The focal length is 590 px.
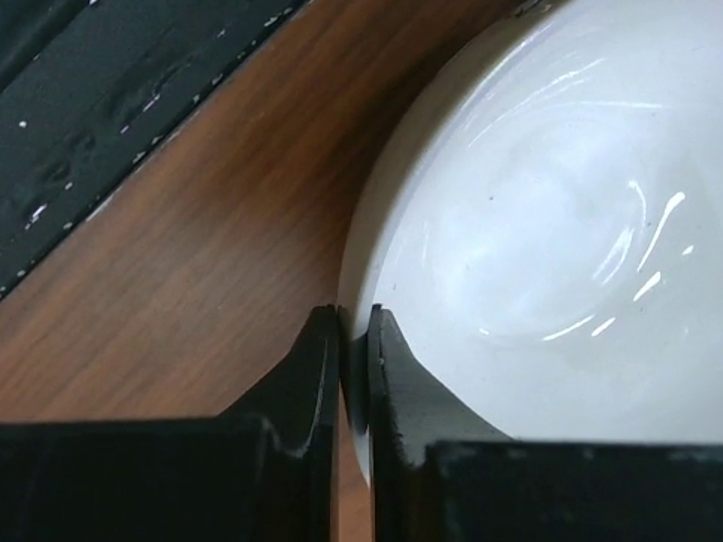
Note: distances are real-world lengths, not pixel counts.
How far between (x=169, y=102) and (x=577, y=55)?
11.6cm

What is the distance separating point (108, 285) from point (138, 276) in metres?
0.010

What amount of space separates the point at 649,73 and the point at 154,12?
139 millimetres

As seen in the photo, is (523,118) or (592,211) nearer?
(523,118)

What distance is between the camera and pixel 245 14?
169 mm

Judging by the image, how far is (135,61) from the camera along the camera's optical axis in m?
0.167

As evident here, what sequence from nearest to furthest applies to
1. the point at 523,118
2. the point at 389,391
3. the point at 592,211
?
the point at 389,391 < the point at 523,118 < the point at 592,211

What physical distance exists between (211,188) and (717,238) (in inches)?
6.55

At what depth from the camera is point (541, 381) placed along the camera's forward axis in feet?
0.666

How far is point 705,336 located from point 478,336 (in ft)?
0.256

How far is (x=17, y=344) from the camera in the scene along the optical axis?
0.639 ft

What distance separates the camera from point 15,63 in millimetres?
159

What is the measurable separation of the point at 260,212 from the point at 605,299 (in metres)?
0.124

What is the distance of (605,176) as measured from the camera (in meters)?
0.186

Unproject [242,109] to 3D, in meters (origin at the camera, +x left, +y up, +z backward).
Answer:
(0.037, 0.051, -0.182)

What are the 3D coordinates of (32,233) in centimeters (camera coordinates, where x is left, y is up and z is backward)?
(10.2, 1.2, -18.0)

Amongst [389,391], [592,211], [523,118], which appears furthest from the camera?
[592,211]

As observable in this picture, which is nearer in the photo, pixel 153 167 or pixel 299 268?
pixel 153 167

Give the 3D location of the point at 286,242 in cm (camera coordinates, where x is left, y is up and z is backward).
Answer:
(2.6, 1.0, -20.5)

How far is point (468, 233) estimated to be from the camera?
18.6 cm

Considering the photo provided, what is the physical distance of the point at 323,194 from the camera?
201 millimetres

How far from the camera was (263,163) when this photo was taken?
19.1 cm

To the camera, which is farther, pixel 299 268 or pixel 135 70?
pixel 299 268
